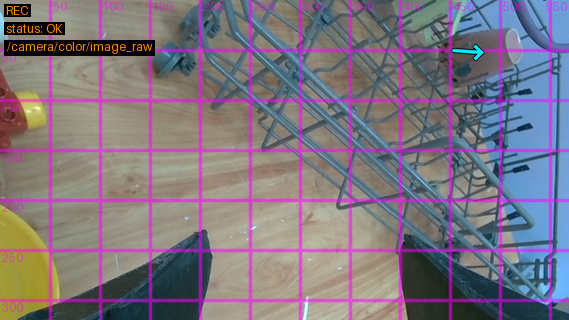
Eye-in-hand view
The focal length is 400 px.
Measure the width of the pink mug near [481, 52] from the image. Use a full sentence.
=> To grasp the pink mug near [481, 52], the gripper must open about 7.2 centimetres.
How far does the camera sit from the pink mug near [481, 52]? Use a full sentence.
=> The pink mug near [481, 52] appears at a camera distance of 58.6 centimetres.
